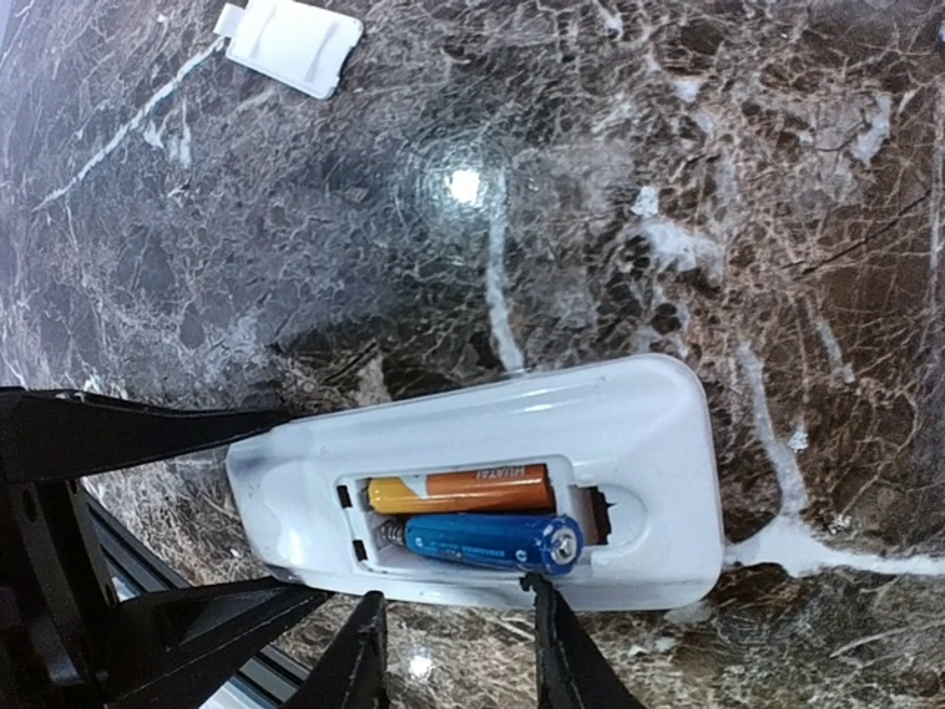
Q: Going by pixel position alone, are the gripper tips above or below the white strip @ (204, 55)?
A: Below.
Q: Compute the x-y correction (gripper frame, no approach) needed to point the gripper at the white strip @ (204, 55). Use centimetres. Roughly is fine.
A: 9 cm left, 12 cm up.
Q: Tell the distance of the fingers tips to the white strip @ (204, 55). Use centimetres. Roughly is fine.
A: Around 19 cm.
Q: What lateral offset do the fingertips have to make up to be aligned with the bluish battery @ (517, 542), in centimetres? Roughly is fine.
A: 1 cm right.
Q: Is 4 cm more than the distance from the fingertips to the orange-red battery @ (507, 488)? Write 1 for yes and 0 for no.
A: 1
